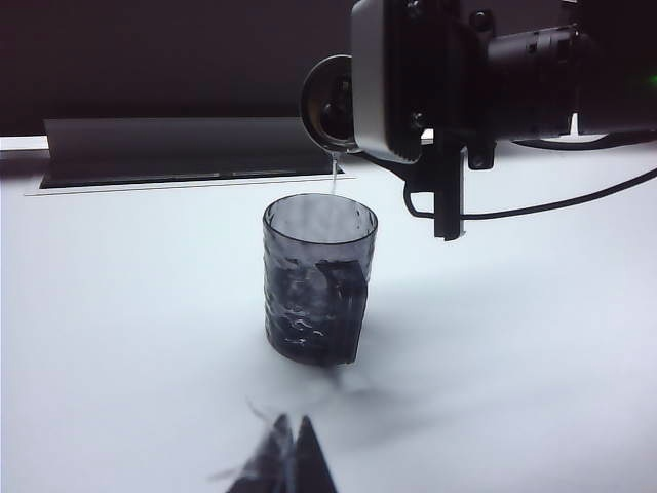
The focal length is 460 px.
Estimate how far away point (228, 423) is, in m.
0.277
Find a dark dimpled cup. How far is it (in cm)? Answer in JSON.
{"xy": [320, 235], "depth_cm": 35.4}
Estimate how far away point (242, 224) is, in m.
0.496
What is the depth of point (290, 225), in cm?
33.9
